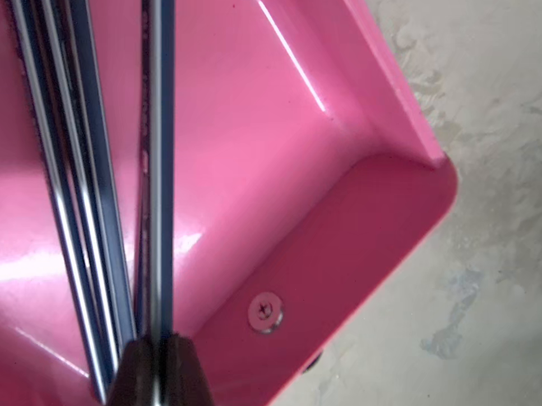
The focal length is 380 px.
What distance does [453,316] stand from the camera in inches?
10.45

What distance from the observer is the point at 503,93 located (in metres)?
0.222

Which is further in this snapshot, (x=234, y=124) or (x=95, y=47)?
(x=234, y=124)

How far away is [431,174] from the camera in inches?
6.62

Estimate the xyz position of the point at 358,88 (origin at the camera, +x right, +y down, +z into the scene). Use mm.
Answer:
(32, -42, 156)

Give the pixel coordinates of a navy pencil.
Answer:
(159, 111)

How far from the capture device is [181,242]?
157 mm

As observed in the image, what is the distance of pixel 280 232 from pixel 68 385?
0.105 m

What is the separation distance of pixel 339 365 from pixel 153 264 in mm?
172

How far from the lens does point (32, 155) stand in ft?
0.365

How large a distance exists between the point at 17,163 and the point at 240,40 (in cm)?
9.1

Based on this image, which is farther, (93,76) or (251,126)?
(251,126)

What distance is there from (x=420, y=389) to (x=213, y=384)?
0.161 metres

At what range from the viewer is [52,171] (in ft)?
0.360

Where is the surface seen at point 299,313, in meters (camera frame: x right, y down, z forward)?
(0.008, 0.039, 0.160)

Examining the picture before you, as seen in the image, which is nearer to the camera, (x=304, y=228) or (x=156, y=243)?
(x=156, y=243)

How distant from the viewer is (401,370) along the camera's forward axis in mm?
259

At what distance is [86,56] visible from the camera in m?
0.098
